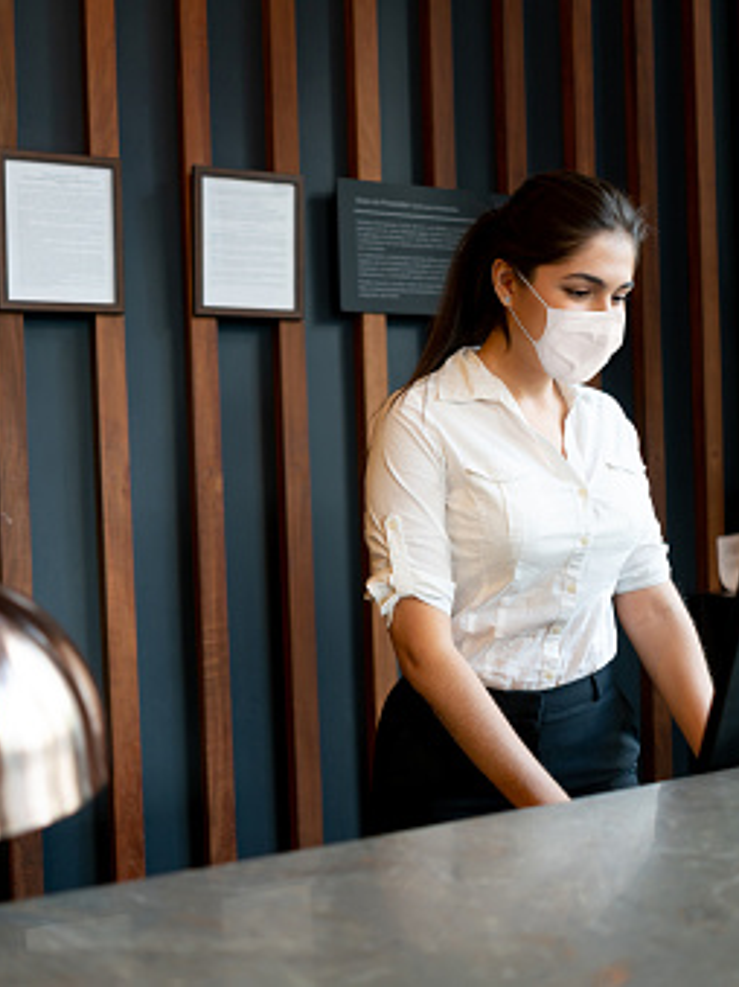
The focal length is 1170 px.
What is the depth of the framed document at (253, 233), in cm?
251.4
